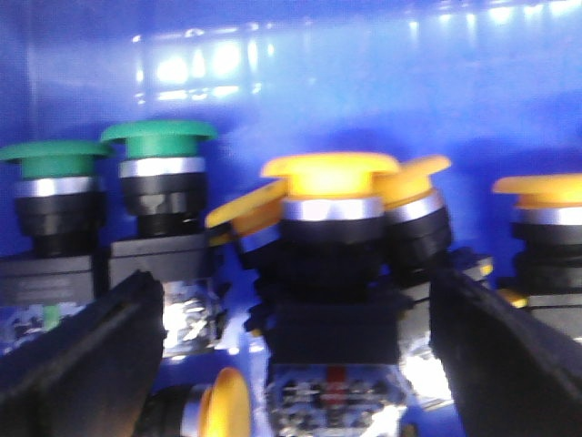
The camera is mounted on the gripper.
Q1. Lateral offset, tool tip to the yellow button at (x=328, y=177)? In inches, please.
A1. right 0.4 in

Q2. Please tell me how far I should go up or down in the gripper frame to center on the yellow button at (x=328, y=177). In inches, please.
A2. up 1.4 in

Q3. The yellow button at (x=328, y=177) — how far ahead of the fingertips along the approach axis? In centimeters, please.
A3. 1.3 cm

